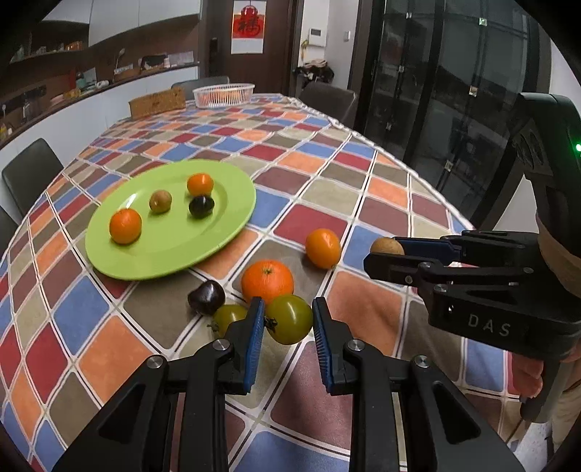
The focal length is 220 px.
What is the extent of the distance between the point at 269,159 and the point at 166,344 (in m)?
0.322

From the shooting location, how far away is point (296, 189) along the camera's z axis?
298 millimetres

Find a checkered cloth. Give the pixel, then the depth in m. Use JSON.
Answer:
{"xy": [363, 189], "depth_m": 0.318}

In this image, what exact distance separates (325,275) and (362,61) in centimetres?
202.4

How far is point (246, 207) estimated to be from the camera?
23.1 centimetres

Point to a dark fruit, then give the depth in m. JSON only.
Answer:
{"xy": [206, 297], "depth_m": 0.154}

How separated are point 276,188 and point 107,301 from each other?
247 millimetres

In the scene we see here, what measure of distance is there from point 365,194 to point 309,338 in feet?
0.756

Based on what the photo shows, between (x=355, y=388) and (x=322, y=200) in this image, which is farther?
(x=322, y=200)

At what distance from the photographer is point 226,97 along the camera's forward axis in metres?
0.720

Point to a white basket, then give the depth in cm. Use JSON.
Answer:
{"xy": [223, 94], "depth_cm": 70.9}

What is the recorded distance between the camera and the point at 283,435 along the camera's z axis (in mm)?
106

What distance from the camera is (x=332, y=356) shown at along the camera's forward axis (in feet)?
0.248

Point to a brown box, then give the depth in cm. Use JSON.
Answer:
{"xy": [157, 102], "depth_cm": 68.1}

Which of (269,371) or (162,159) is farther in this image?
(162,159)

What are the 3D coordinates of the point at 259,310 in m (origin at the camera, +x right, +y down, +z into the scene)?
(-0.015, 0.032, 0.109)

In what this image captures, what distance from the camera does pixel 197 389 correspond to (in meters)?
0.055

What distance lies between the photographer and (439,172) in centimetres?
109.0

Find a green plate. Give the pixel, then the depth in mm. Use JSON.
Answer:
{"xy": [218, 240], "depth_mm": 195}

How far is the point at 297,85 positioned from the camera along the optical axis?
6.193ft

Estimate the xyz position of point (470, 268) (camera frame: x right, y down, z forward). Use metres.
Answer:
(0.094, 0.011, 0.086)

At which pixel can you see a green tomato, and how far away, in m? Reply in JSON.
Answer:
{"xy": [291, 318], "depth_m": 0.109}

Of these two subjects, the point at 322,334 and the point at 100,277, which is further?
the point at 100,277
